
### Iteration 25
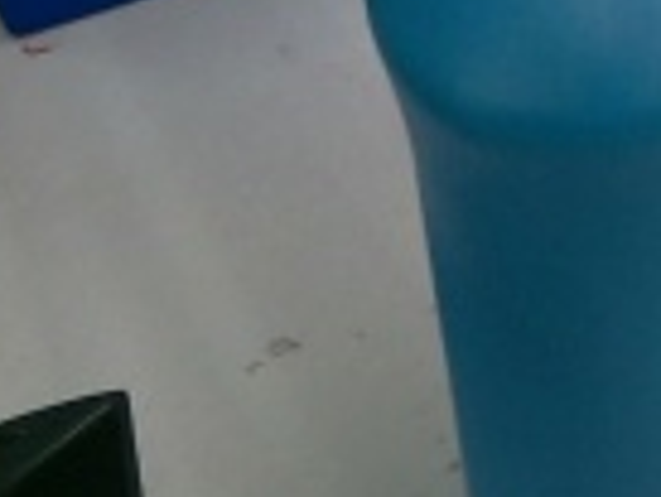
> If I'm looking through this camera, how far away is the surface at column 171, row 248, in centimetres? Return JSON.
{"estimate_cm": 33.5}
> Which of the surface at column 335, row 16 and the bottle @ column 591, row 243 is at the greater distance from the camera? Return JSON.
{"estimate": "surface at column 335, row 16"}
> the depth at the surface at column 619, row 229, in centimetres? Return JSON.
{"estimate_cm": 11.1}
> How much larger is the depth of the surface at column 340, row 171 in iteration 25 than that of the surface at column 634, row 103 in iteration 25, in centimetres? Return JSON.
{"estimate_cm": 24.8}
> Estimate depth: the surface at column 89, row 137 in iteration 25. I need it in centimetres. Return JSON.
{"estimate_cm": 38.4}

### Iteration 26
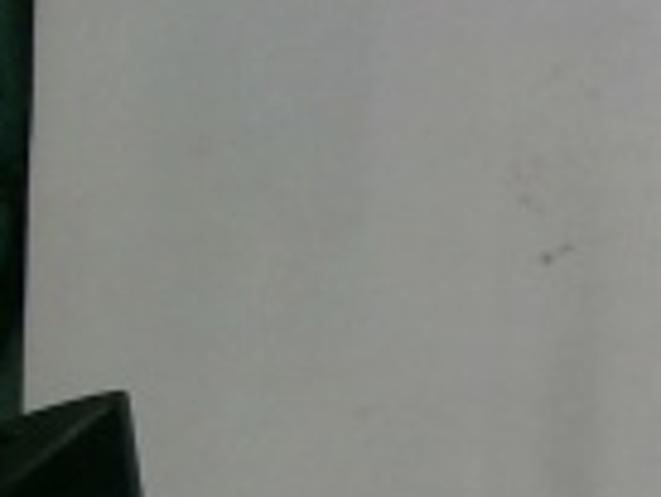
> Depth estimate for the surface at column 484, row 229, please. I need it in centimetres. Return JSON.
{"estimate_cm": 24.5}
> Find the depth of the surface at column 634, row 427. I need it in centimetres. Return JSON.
{"estimate_cm": 22.9}
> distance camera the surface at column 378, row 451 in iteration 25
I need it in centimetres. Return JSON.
{"estimate_cm": 26.6}
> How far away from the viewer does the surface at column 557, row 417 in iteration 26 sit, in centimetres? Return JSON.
{"estimate_cm": 23.2}
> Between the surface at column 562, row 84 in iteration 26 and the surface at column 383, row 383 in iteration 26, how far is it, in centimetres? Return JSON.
{"estimate_cm": 8.3}
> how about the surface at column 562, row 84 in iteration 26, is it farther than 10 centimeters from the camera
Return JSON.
{"estimate": true}
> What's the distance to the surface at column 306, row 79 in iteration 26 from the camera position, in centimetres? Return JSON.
{"estimate_cm": 26.1}
